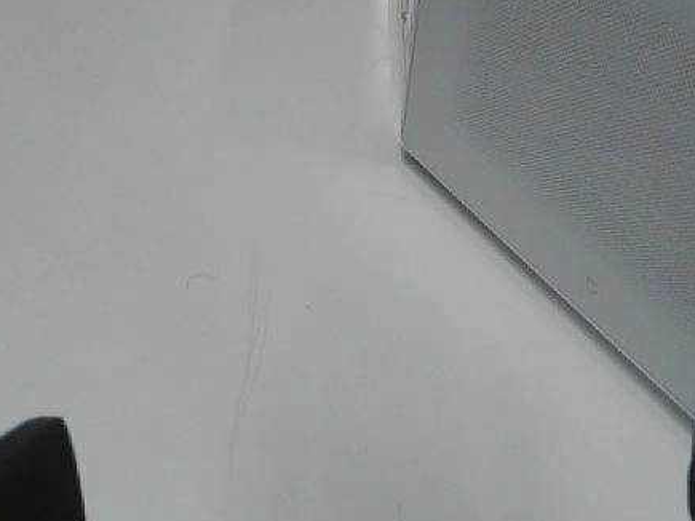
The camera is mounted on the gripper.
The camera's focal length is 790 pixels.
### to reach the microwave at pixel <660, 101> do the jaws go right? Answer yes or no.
yes

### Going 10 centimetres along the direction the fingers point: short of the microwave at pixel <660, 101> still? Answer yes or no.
yes

